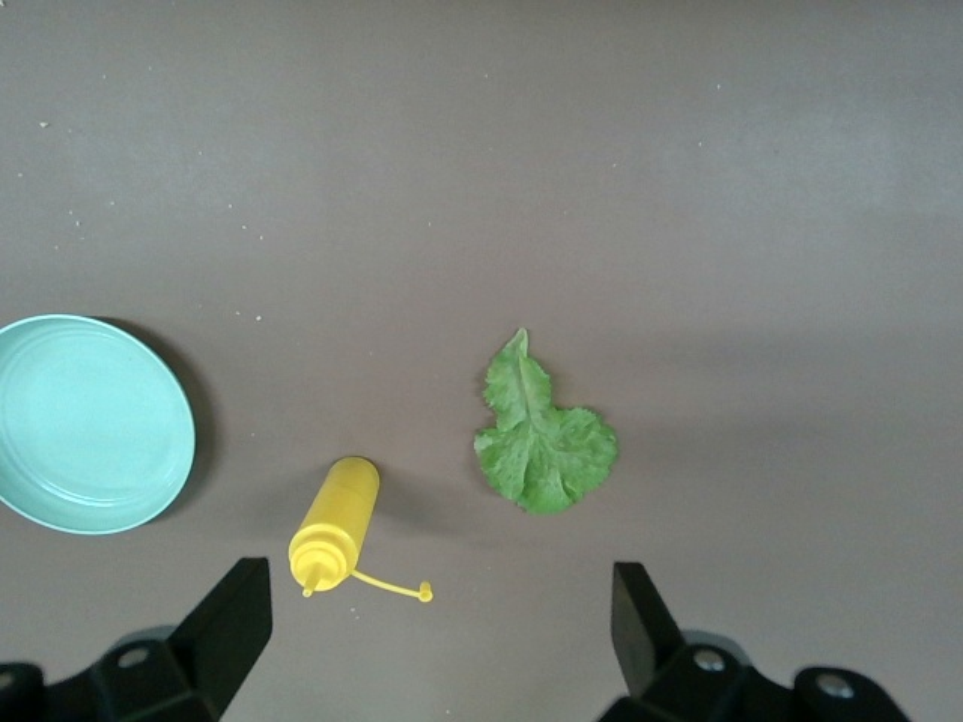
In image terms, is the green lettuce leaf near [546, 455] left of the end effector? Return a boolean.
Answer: False
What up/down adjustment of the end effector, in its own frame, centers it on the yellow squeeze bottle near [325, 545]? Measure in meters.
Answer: Down 0.082 meters
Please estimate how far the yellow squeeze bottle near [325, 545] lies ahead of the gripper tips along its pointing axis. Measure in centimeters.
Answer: 20.5 centimeters
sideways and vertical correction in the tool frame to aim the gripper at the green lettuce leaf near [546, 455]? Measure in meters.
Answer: Right 0.070 meters / down 0.065 meters
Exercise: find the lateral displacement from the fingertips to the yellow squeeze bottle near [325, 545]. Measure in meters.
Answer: Left 0.090 meters
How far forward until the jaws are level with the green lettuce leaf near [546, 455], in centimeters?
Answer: 35.6 centimeters
